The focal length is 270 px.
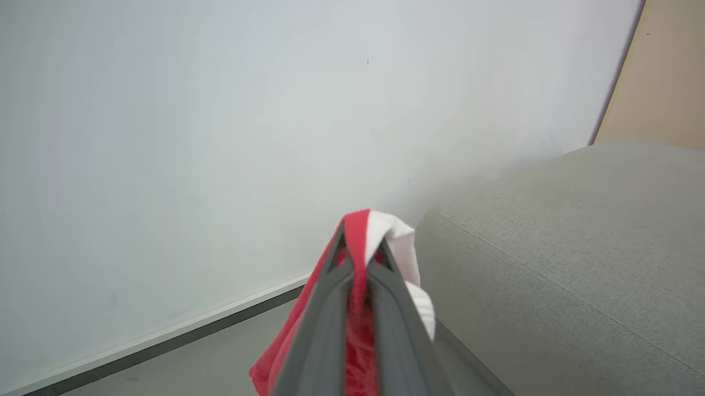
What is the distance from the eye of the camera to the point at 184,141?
479 millimetres

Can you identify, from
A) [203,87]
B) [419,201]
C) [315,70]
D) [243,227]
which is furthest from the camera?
[419,201]

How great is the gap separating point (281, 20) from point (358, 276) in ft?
1.768

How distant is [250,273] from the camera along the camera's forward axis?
669 millimetres

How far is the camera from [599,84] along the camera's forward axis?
39.42 inches

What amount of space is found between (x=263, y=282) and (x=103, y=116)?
18.75 inches

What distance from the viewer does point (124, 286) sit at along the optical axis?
0.539 m

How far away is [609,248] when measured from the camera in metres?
0.408

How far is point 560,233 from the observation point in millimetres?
452

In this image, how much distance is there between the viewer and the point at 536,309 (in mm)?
405

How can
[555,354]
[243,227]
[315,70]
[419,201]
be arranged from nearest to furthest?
[555,354]
[315,70]
[243,227]
[419,201]

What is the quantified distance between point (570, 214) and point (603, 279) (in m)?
0.155

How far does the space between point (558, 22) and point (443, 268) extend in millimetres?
832

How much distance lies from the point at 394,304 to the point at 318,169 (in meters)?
0.577

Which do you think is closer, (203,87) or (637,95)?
(203,87)

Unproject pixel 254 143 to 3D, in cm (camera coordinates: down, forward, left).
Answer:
(-13.3, 53.8, 20.0)

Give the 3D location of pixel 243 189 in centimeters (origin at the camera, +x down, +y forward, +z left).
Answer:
(-4.3, 56.9, 23.4)

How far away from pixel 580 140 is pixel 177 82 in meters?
1.464

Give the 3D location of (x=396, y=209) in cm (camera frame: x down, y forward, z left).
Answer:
(0.1, 80.0, -12.9)

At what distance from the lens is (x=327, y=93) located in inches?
22.05

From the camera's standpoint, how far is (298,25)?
481 millimetres
